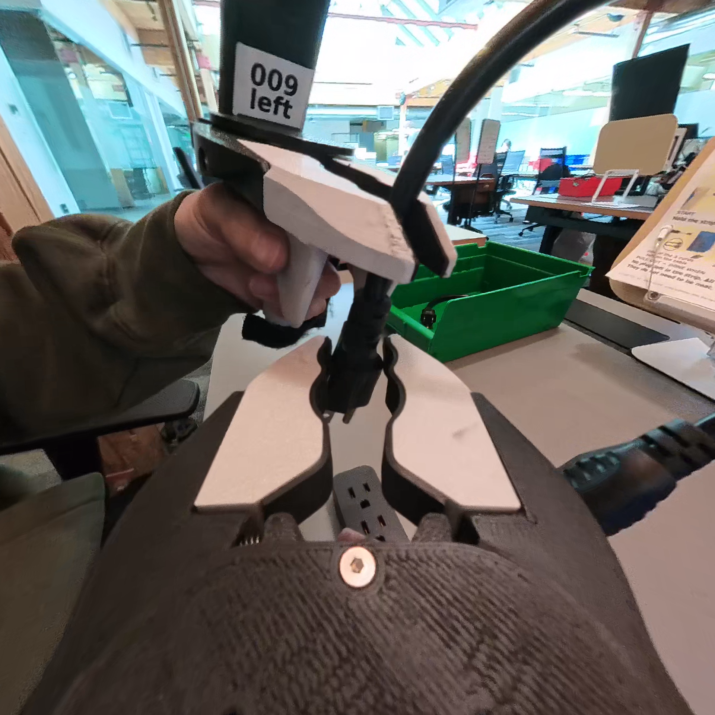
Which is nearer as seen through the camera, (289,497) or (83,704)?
(83,704)

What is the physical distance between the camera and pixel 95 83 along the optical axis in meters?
4.18

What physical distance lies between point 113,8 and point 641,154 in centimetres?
705.5

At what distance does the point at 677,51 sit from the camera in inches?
47.43

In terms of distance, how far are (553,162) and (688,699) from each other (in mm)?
4915

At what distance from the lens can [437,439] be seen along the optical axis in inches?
3.07

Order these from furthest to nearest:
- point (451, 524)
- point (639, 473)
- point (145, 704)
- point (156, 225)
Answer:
point (156, 225) → point (639, 473) → point (451, 524) → point (145, 704)

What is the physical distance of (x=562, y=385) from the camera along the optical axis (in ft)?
1.26

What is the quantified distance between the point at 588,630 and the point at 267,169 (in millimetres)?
126

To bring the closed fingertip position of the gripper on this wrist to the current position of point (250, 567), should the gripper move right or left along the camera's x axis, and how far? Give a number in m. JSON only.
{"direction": "left", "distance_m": 0.018}

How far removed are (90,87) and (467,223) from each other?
5414 millimetres

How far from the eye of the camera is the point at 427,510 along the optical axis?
6.8 cm

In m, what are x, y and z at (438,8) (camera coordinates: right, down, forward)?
(1.118, -4.837, 4.161)

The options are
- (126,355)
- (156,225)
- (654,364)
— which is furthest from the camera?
(654,364)

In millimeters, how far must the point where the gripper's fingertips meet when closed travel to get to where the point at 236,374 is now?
319

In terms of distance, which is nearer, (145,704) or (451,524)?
(145,704)

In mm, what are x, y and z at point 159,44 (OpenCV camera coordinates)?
(-3281, -5198, 4982)

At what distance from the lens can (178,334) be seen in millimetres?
209

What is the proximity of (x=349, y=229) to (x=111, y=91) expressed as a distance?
6944mm

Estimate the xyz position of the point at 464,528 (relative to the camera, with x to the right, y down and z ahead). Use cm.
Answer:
(2.2, 3.6, 6.3)

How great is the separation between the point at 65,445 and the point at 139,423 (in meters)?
0.11

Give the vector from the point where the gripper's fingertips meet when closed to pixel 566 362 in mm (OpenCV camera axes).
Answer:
(296, 15, 282)

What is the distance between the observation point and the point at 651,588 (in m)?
0.20

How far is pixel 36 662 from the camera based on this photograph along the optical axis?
177 mm

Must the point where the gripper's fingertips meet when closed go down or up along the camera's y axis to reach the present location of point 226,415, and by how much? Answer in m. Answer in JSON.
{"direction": "down", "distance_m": 0.024}

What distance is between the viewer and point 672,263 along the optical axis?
35.0cm

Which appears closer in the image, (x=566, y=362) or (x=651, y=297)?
(x=651, y=297)
